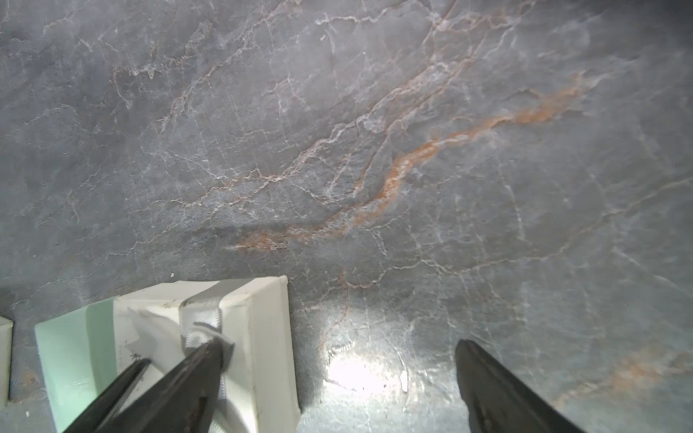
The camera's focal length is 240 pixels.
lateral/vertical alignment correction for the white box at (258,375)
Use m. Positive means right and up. (-0.033, -0.008)
